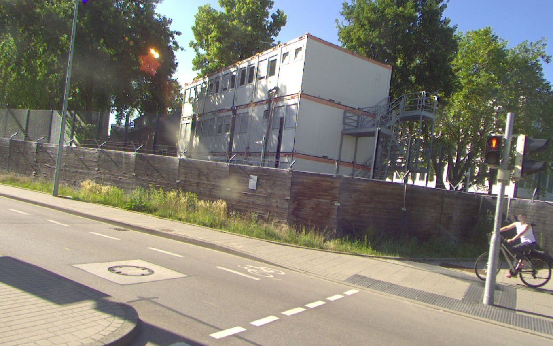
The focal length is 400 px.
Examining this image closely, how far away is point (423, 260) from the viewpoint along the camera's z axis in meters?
11.1

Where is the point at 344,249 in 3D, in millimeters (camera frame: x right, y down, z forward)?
(1909, 2070, 11117)

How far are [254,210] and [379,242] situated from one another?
13.3 ft

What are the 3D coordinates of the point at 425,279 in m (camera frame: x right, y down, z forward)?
(3.32, 2.28, 8.77)

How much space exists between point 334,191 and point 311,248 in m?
2.10

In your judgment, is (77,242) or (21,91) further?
(21,91)

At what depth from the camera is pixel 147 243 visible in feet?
29.8

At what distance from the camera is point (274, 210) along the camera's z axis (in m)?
12.7

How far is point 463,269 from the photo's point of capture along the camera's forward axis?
1066 cm

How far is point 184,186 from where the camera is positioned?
48.6ft

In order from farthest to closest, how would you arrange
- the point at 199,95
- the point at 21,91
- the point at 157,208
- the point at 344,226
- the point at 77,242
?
1. the point at 21,91
2. the point at 199,95
3. the point at 157,208
4. the point at 344,226
5. the point at 77,242

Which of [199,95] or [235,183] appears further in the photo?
[199,95]

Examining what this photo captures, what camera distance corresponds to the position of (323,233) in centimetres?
1208

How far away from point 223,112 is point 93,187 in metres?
11.4

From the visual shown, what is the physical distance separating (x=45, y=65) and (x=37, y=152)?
11.2 meters

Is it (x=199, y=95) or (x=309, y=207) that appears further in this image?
(x=199, y=95)

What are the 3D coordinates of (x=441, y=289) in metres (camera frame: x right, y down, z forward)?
(3.39, 2.29, 8.07)

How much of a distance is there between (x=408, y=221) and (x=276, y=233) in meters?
4.60

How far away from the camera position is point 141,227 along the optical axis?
11.0m

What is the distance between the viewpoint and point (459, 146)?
4414 centimetres

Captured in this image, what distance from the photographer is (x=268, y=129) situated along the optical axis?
21.4 metres

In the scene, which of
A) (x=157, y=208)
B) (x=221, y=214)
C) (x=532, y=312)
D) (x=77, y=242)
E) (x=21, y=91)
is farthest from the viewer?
(x=21, y=91)

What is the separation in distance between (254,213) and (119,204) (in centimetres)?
562
